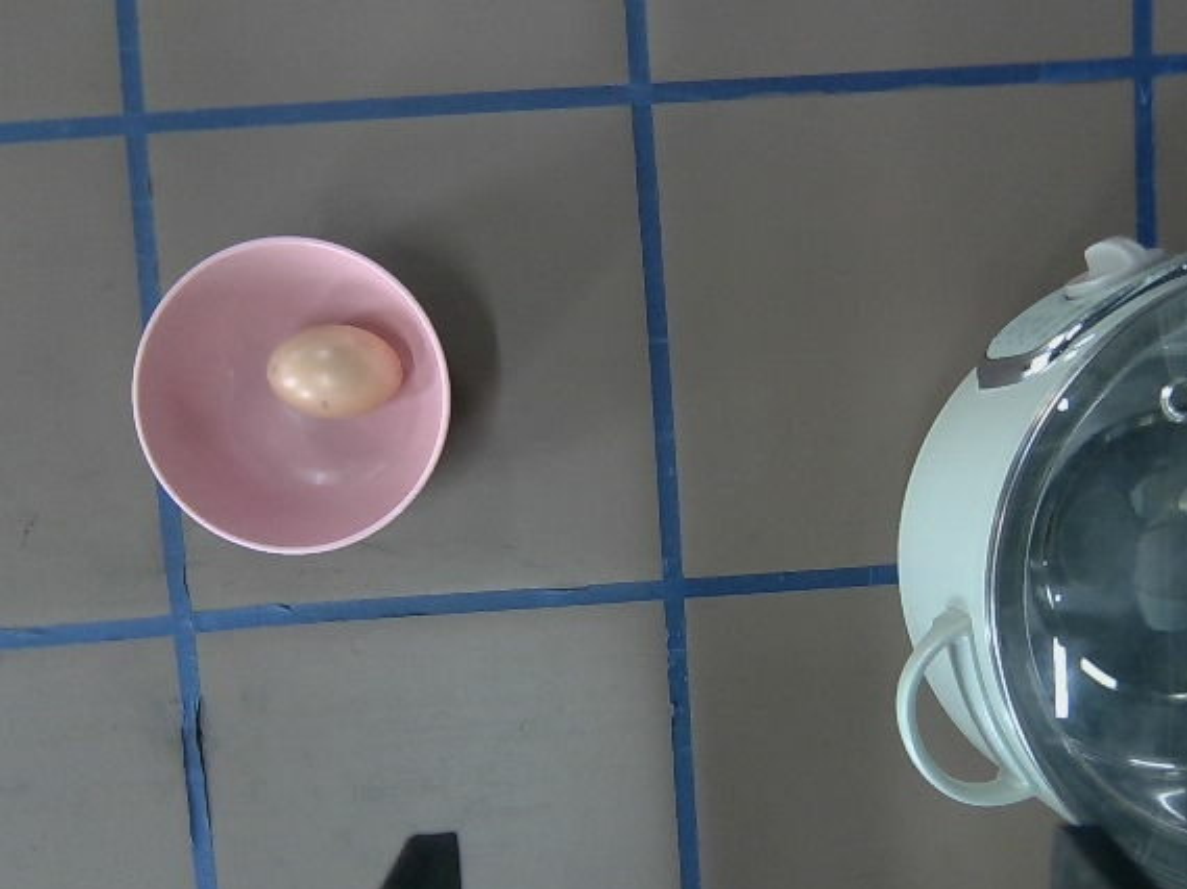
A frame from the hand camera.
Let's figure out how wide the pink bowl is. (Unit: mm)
134 mm
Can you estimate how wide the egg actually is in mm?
58 mm
